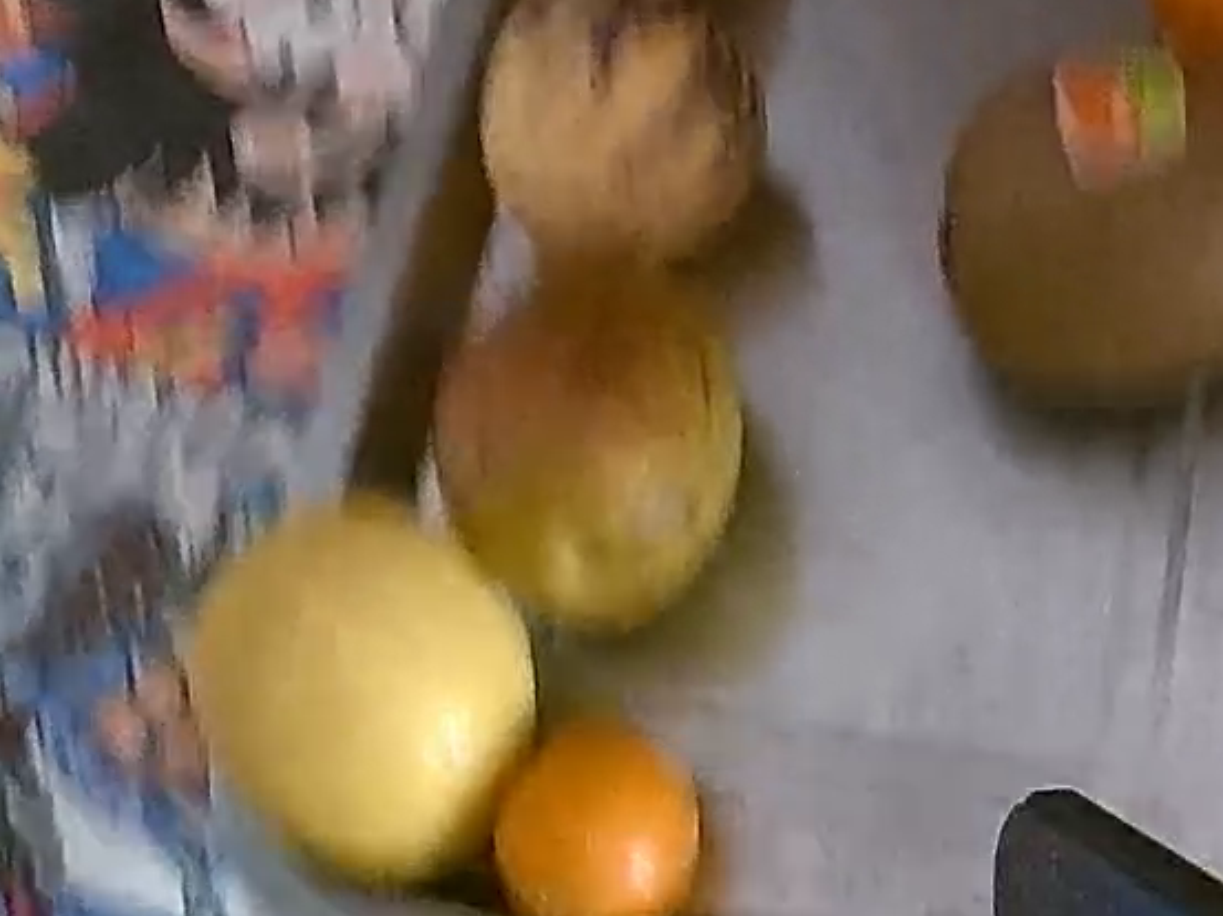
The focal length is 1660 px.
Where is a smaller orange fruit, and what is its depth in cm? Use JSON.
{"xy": [596, 826], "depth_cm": 25.5}
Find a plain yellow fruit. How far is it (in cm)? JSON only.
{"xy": [361, 678], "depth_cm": 25.6}
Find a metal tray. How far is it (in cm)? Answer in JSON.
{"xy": [965, 598], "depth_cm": 27.8}
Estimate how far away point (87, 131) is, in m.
0.387
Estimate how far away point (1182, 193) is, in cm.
24.4
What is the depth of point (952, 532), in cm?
28.4
